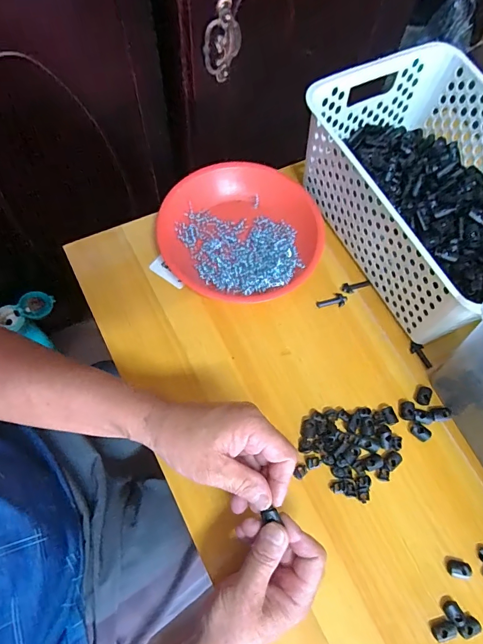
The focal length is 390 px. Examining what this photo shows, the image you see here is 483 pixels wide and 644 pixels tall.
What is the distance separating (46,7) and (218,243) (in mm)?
301

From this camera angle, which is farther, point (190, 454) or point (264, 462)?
point (264, 462)

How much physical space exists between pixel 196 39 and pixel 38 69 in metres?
0.209

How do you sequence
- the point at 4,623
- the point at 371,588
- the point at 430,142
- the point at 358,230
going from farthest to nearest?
the point at 430,142
the point at 358,230
the point at 371,588
the point at 4,623

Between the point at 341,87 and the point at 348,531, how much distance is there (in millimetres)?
480

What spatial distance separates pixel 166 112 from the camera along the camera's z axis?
0.701 m

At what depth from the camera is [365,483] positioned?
0.371 metres

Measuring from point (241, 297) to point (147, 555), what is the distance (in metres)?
0.301

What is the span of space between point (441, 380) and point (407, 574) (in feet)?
0.696

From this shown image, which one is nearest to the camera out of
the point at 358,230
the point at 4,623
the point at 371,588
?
the point at 4,623

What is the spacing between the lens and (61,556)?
0.316 metres

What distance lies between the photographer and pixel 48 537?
1.010 feet

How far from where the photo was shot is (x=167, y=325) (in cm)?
46.0

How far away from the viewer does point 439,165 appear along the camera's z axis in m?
0.523

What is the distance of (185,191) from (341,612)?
1.665ft

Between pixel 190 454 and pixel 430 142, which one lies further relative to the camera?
pixel 430 142

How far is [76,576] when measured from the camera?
1.085 feet

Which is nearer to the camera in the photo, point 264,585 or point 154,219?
point 264,585

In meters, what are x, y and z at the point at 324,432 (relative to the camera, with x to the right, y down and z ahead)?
(0.088, 0.123, 0.392)

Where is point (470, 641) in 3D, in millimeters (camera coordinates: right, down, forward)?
(217, 302, 306)

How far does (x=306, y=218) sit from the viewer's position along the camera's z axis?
1.667 ft

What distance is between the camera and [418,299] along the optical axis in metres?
0.415

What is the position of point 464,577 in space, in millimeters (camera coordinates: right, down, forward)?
(220, 254, 332)
